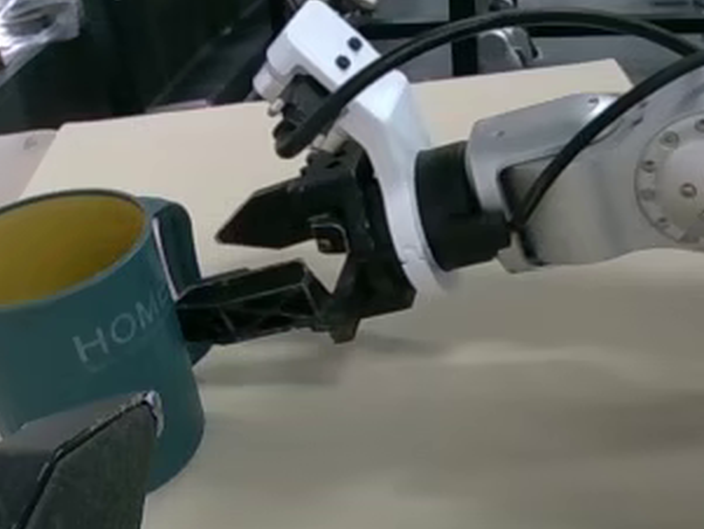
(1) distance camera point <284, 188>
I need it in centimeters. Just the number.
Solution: 38.4
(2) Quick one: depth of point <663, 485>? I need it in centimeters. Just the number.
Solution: 31.7
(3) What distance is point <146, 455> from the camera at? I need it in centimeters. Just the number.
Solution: 9.9
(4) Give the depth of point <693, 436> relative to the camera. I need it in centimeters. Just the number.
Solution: 33.6
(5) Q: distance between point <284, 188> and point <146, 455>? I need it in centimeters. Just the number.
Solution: 28.9
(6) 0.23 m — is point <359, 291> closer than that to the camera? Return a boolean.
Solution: False
